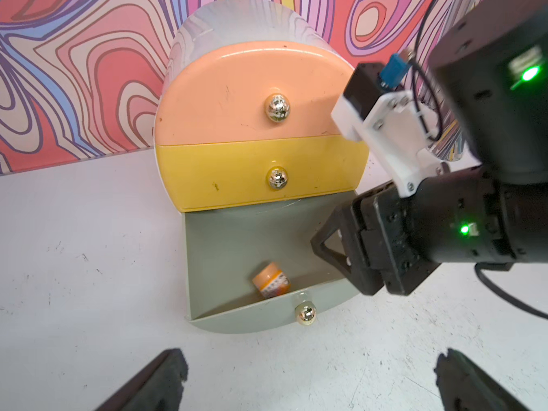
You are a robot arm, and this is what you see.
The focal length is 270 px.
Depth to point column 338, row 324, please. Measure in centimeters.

32.5

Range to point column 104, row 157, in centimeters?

53.5

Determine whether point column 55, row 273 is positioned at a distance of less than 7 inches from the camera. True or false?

false

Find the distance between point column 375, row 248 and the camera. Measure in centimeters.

17.9

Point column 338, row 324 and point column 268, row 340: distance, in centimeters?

8.7

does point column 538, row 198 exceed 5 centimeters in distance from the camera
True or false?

true

